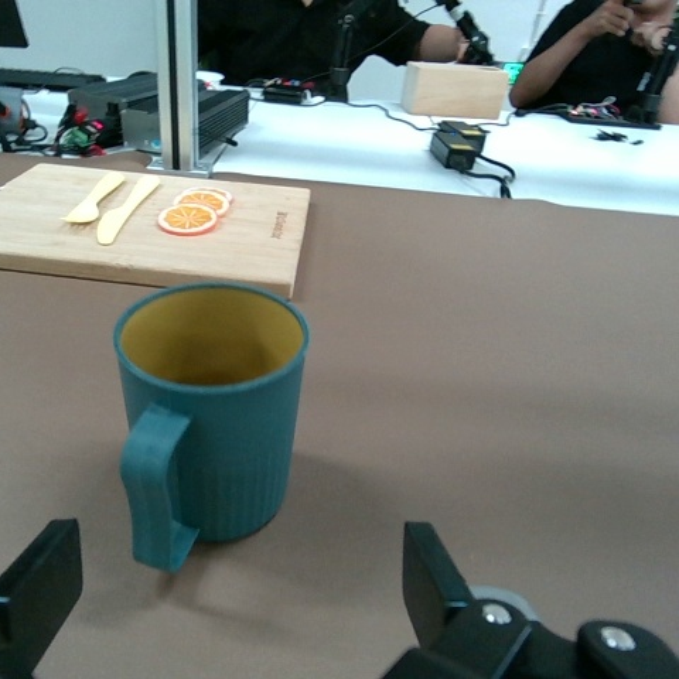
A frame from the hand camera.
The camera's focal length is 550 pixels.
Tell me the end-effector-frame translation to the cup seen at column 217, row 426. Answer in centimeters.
left: 1.2 cm, up: 2.7 cm and forward: 4.9 cm
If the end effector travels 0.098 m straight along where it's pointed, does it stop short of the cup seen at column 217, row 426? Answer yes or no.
no
